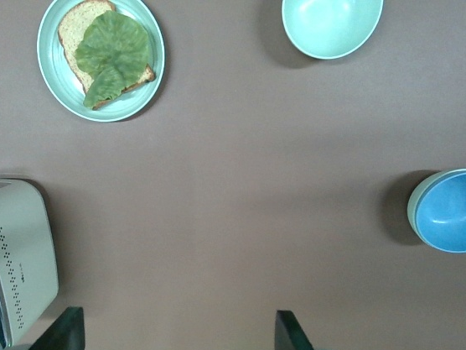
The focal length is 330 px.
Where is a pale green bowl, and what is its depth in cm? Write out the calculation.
Position in the image: (325, 28)
Opposite edges: (285, 29), (374, 29)
Size in the image = 374 − 285 = 89 px
Physical size ≈ 12.0 cm
Depth = focal length × physical size / size in the image = 330 × 12.0 / 89 = 44.5 cm
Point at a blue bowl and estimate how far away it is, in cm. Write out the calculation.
Position in the image: (437, 210)
Opposite edges: (437, 174), (437, 248)
Size in the image = 248 − 174 = 74 px
Physical size ≈ 12.1 cm
Depth = focal length × physical size / size in the image = 330 × 12.1 / 74 = 54.0 cm
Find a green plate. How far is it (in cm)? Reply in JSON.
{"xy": [62, 83], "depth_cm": 52.3}
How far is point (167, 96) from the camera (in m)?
0.531
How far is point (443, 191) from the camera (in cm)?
54.4
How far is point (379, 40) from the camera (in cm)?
49.3
